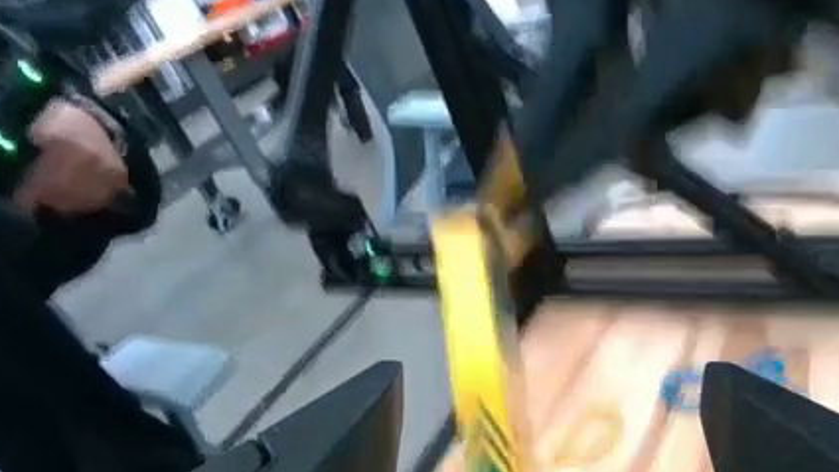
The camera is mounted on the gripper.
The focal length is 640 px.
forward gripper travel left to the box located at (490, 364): 2.6cm
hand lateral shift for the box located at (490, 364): 1.1cm left
